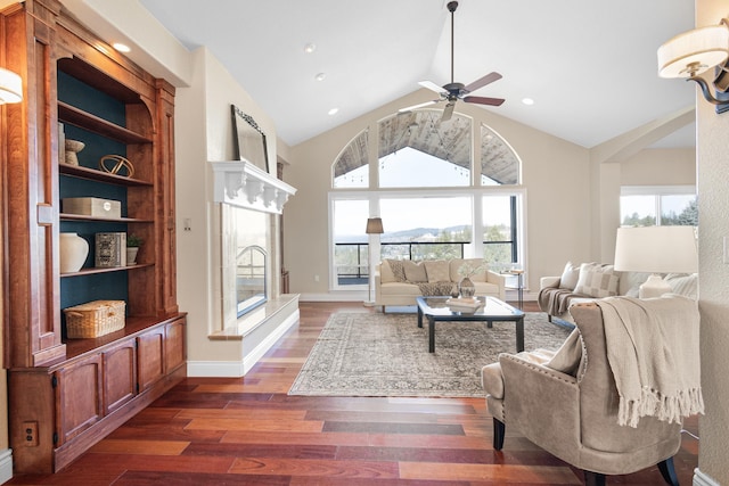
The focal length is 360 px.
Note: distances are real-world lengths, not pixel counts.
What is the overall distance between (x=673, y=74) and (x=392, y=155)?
5.54m

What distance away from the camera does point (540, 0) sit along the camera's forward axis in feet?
12.1

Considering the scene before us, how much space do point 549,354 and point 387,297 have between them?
11.6 ft

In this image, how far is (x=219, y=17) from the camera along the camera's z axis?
2961 mm

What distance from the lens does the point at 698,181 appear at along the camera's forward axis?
5.60 ft

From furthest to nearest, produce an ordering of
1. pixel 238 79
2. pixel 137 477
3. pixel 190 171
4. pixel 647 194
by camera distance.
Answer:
pixel 647 194 → pixel 238 79 → pixel 190 171 → pixel 137 477

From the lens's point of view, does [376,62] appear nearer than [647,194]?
Yes

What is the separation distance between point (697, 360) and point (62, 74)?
400 centimetres

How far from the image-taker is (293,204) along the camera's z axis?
6984 mm

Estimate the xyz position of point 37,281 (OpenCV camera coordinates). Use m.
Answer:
(-1.72, 0.20, 1.91)

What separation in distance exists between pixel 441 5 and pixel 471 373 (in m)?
3.97

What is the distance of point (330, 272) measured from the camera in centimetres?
699

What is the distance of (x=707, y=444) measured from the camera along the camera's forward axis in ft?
5.46

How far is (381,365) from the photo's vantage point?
11.3 ft

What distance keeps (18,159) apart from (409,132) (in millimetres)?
6007

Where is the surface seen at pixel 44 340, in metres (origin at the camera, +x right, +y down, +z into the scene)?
(-1.71, 0.52, 1.94)

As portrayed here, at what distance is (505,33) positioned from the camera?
441 centimetres

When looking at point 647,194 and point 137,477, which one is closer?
point 137,477

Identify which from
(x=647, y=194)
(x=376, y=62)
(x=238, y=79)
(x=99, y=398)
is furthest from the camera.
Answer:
(x=647, y=194)

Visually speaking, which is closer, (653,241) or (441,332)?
(653,241)

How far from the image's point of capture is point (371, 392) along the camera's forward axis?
2.86 m

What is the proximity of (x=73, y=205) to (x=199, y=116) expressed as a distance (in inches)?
49.1

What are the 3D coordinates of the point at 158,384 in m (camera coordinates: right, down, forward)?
(-1.60, 1.10, 2.82)
